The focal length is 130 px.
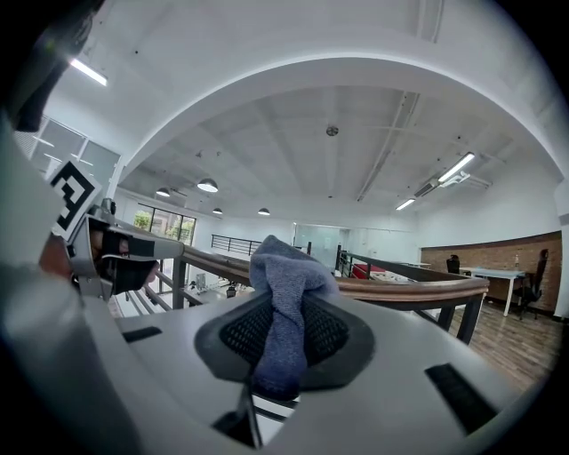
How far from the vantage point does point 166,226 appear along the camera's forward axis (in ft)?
19.692

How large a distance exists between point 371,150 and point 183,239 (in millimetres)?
9709

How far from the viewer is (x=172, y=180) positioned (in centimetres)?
574.9

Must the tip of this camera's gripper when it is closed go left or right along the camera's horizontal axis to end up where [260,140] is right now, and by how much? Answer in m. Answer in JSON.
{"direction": "left", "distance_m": 0.630}

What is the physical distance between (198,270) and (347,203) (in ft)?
32.080

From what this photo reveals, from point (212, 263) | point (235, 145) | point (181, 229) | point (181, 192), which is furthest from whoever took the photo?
point (181, 229)

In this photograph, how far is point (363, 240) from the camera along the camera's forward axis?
20.189 feet

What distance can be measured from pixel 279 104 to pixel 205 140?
245.8 cm

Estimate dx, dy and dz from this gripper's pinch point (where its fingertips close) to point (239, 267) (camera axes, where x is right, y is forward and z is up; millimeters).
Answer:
(-156, 359, -99)

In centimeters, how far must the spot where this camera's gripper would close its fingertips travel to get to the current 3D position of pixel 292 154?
425.5

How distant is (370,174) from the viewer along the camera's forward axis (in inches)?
142.11

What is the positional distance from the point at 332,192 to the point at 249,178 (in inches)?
150.77

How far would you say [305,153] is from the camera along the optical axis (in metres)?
3.623

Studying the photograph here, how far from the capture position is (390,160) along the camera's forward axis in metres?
2.853

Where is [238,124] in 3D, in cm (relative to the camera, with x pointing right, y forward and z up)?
(-111.1, 274.9, 245.4)

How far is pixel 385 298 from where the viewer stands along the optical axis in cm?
30.1

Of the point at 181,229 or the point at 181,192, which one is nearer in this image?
the point at 181,192

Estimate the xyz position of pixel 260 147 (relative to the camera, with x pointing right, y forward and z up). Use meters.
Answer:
(-0.709, 3.597, 2.267)

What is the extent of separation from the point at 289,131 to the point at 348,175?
2661 millimetres

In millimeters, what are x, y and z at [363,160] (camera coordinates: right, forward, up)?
(2303, 3386, 1898)

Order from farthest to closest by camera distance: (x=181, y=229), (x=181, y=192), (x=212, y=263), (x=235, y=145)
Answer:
(x=181, y=229)
(x=181, y=192)
(x=235, y=145)
(x=212, y=263)

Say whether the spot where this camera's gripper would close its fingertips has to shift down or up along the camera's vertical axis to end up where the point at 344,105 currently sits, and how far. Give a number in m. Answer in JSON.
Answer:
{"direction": "up", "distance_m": 2.318}

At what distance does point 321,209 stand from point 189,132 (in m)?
6.173

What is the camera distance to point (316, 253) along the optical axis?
7.982 meters

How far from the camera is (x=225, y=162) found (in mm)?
4403

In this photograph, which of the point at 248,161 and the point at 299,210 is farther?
the point at 299,210

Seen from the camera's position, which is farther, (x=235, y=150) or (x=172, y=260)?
(x=172, y=260)
